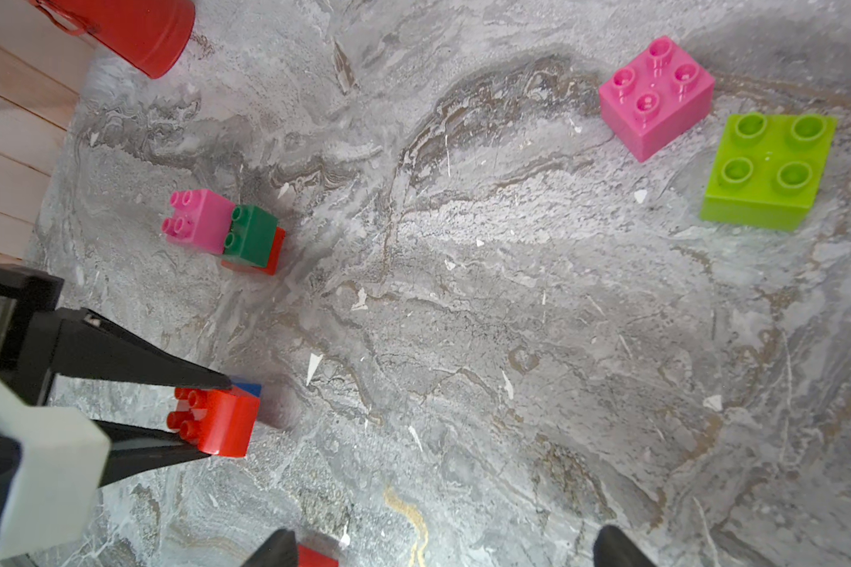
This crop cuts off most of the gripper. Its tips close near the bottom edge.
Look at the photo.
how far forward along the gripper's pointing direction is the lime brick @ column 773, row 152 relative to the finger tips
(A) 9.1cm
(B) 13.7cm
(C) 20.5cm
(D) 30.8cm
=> (A) 9.1cm
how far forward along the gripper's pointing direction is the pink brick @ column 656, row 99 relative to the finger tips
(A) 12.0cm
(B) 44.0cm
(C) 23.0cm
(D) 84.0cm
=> (A) 12.0cm
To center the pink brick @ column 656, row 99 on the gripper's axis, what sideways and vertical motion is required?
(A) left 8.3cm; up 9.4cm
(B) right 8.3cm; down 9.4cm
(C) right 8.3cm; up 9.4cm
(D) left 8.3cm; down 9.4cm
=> (C) right 8.3cm; up 9.4cm
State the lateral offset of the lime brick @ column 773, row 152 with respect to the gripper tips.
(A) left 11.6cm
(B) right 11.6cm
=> (B) right 11.6cm
